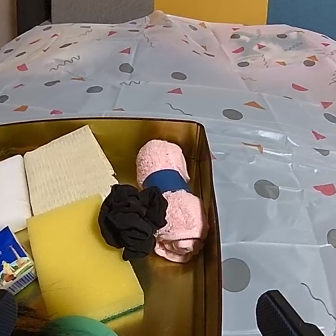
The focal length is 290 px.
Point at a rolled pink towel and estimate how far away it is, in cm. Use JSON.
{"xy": [176, 202], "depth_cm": 23.4}
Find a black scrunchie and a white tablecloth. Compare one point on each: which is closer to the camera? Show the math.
Black scrunchie: pixel (134, 217), depth ≈ 19.4 cm
White tablecloth: pixel (301, 140), depth ≈ 36.0 cm
Depths: 19.4 < 36.0
Answer: black scrunchie
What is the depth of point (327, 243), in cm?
25.3
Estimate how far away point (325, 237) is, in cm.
25.8
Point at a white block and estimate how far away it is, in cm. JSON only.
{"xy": [4, 193], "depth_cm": 27.7}
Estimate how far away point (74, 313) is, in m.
0.185
